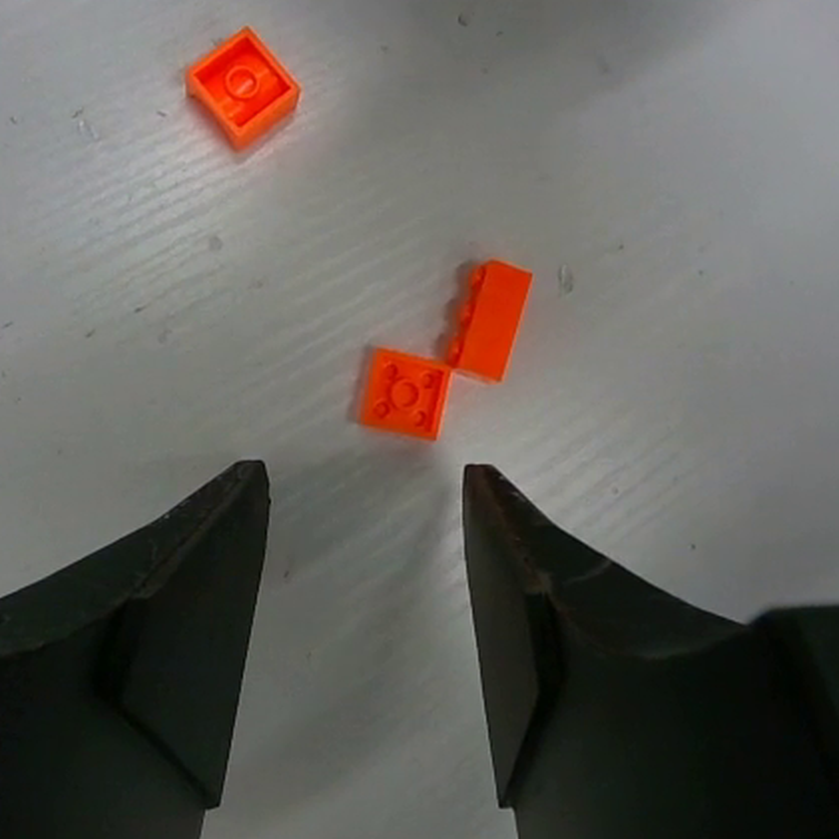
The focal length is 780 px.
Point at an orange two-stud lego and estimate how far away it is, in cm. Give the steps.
Position in the image: (491, 313)
Edges: (473, 373), (504, 264)
Span in the image = sqrt((504 - 473)^2 + (373 - 264)^2) = 113 px
Real span ≈ 2.4 cm
Depth = focal length * real span / span in the image = 780 * 2.4 / 113 = 16.6 cm
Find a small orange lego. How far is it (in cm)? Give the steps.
Position in the image: (244, 86)
Edges: (213, 52), (273, 124)
Span in the image = sqrt((273 - 213)^2 + (124 - 52)^2) = 94 px
Real span ≈ 1.7 cm
Depth = focal length * real span / span in the image = 780 * 1.7 / 94 = 14.1 cm
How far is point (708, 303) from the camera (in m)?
0.18
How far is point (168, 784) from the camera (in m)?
0.09
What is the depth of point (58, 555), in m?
0.15
